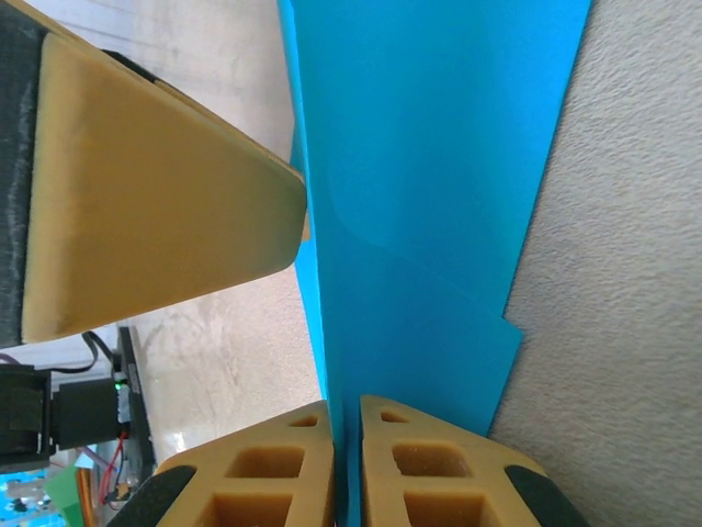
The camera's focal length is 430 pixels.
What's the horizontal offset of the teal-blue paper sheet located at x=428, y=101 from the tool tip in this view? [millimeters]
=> 16 to the right
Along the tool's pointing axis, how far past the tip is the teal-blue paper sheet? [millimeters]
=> 27
